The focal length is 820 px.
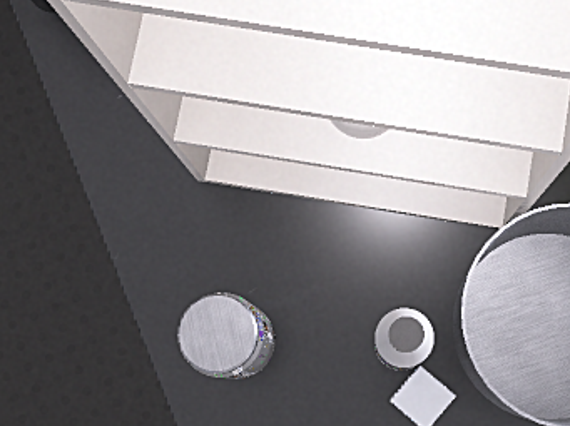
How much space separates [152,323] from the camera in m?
0.847

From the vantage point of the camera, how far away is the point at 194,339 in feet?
2.373

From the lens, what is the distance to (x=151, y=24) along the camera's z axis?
24.10 inches

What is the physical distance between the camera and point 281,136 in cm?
72.5

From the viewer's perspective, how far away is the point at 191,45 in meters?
0.605

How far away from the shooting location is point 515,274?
813 mm

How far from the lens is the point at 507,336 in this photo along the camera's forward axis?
2.626 feet
